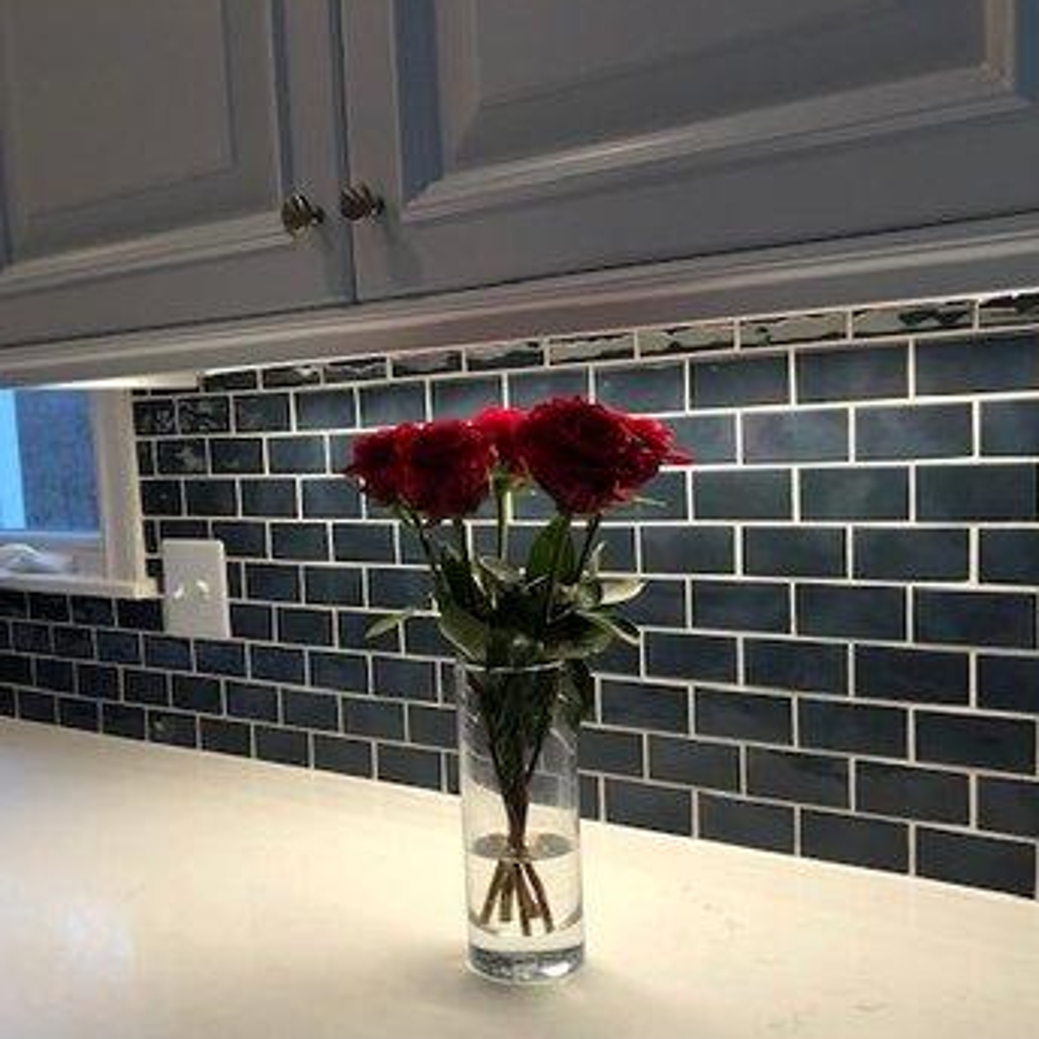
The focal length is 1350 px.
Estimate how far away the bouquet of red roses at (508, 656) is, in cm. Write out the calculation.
Opposite edges: (408, 421), (549, 932)
Real span: about 38.0 cm
Apparent span = sqrt((549 - 408)^2 + (932 - 421)^2) = 530 px
Depth = focal length * real span / apparent span = 1350 * 38.0 / 530 = 96.8 cm
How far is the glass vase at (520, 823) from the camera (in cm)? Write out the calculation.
Opposite edges: (512, 670), (526, 984)
Real span: about 23.3 cm
Apparent span = sqrt((526 - 512)^2 + (984 - 670)^2) = 314 px
Depth = focal length * real span / apparent span = 1350 * 23.3 / 314 = 100.2 cm
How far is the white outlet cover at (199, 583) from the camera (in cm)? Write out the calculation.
Opposite edges: (194, 538), (197, 639)
Real span: about 12.4 cm
Apparent span = sqrt((197 - 194)^2 + (639 - 538)^2) = 101 px
Depth = focal length * real span / apparent span = 1350 * 12.4 / 101 = 165.7 cm
